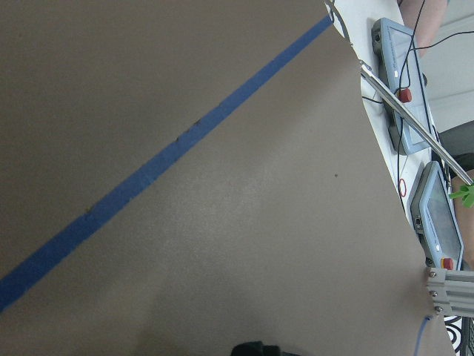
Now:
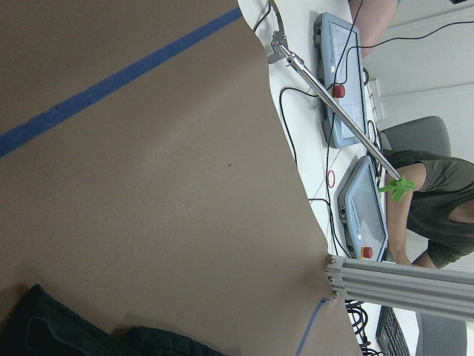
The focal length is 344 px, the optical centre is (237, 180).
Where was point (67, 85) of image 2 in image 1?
[204, 101]
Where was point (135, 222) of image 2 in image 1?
[267, 238]
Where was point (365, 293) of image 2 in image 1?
[471, 307]
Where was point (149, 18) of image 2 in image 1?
[261, 30]
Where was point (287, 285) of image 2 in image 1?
[395, 302]
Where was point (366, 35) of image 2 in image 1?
[420, 35]
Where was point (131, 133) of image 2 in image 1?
[256, 147]
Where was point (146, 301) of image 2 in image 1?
[282, 323]
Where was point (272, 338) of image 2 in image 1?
out of view
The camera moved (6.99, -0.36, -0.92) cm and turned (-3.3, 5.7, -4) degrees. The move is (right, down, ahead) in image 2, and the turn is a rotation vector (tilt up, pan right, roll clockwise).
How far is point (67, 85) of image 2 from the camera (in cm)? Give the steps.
Same point in image 1: (204, 101)
Lens distortion: small
Corrected for the turn = (204, 101) rotated by (3.3, -5.7, 4) degrees = (175, 75)
Disparity in x = 175 − 67 = 108 px
Pixels from centre = 175 − 237 = -62 px
Depth = (focal length × move right − pixels from centre × move ahead) / disparity = (344 × 6.99 − (-62) × (-0.92)) / 108 = (2404.56 − 57.04) / 108 = 2347.52 / 108 = 21.7 cm
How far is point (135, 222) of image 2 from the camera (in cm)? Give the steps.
Same point in image 1: (267, 238)
Lens distortion: small
Corrected for the turn = (267, 238) rotated by (3.3, -5.7, 4) degrees = (229, 218)
Disparity in x = 229 − 135 = 94 px
Pixels from centre = 229 − 237 = -8 px
Depth = (focal length × move right − pixels from centre × move ahead) / disparity = (344 × 6.99 − (-8) × (-0.92)) / 94 = (2404.56 − 7.36) / 94 = 2397.2 / 94 = 25.5 cm
